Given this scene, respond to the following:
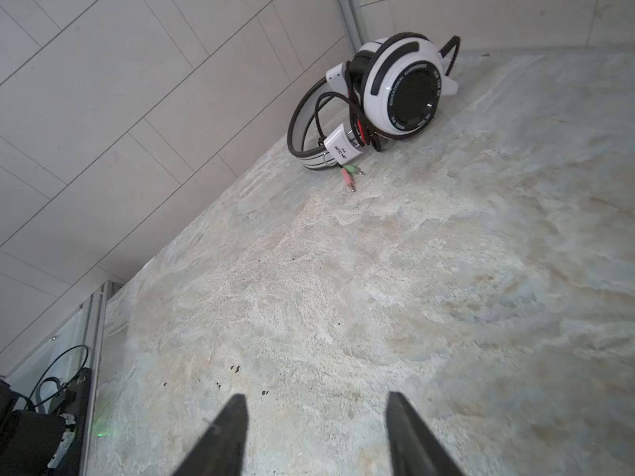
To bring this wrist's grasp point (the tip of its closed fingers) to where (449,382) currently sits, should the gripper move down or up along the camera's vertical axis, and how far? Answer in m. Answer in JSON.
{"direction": "down", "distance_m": 0.039}

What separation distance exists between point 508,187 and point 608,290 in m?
0.108

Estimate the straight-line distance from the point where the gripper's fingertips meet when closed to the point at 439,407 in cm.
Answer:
13.2

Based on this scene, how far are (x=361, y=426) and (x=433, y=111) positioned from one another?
32.5 cm

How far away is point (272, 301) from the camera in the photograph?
1.012 feet

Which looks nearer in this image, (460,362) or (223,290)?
(460,362)

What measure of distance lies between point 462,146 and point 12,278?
2.529 feet

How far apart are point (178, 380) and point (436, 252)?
31.6cm

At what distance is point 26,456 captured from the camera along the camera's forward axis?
0.279 m

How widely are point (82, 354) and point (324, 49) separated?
71.9 cm

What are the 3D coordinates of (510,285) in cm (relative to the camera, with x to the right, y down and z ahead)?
(14.6, 3.4, 20.2)

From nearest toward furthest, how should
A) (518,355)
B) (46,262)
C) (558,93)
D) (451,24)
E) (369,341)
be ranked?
(518,355), (369,341), (558,93), (451,24), (46,262)

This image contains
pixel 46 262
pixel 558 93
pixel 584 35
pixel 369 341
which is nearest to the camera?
pixel 369 341

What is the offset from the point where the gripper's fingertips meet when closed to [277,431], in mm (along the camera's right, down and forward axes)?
(-32, 98, 128)

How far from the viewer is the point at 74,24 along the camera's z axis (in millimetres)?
416

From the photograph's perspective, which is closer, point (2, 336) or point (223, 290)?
point (223, 290)

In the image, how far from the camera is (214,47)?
0.508m

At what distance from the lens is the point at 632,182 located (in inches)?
8.09

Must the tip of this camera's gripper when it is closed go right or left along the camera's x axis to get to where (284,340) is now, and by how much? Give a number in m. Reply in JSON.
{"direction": "left", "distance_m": 0.032}

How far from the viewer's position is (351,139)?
363mm

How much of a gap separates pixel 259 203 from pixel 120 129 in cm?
28.5

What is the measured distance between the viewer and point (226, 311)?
0.337 m

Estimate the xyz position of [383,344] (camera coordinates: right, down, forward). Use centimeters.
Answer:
(5.5, 8.4, 22.0)

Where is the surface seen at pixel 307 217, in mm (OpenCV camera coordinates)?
(-15, -25, 370)

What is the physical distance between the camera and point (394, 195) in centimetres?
31.4

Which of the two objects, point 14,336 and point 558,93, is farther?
point 14,336

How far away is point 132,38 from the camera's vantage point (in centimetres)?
45.1
